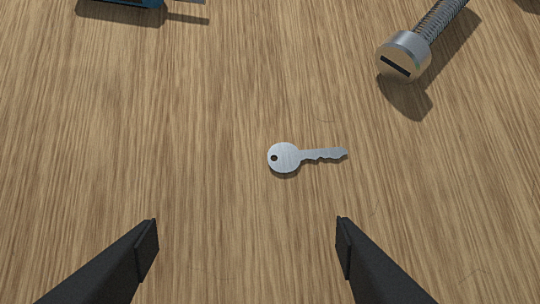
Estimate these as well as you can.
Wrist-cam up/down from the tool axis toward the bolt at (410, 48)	up
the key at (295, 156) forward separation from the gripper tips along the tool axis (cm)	6
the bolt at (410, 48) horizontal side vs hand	right
